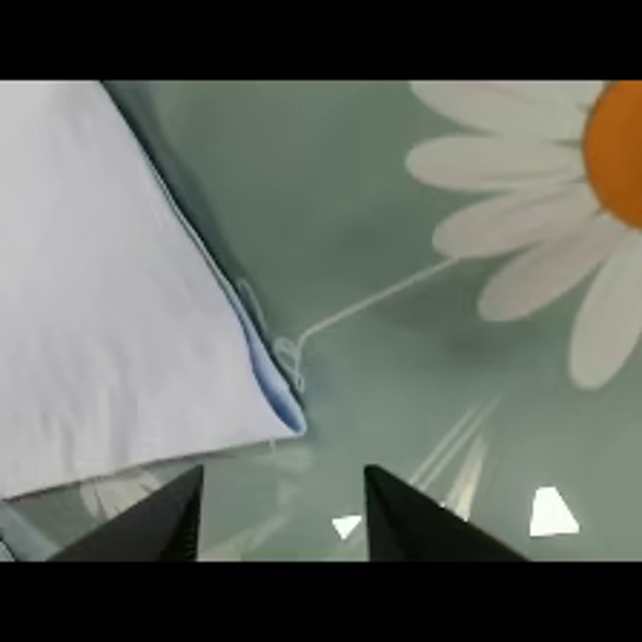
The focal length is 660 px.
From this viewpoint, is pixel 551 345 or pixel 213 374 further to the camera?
pixel 213 374

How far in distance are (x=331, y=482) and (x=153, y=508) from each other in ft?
0.35

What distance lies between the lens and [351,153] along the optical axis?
180 mm

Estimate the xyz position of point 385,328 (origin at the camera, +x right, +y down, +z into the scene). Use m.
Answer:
(0.033, -0.009, 0.202)

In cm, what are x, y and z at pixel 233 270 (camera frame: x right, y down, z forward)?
(-1.6, -3.0, 22.9)

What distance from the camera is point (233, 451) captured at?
28.2cm

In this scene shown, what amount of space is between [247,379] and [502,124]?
13.4 centimetres

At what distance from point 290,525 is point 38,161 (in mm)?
183

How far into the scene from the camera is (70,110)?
0.24m

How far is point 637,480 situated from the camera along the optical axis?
17.6 centimetres

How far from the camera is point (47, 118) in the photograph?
248 mm

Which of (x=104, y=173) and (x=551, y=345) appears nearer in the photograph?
(x=551, y=345)

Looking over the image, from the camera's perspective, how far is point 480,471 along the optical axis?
206mm

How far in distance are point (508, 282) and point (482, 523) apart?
0.09 metres

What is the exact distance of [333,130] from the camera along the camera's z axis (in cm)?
18.0

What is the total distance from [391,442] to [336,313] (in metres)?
0.05

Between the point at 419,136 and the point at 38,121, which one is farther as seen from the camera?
the point at 38,121

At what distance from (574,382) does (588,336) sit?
14 millimetres

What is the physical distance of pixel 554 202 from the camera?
154 millimetres

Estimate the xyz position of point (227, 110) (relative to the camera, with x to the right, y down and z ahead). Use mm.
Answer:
(-15, -74, 199)

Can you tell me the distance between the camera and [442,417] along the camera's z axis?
20.5 centimetres
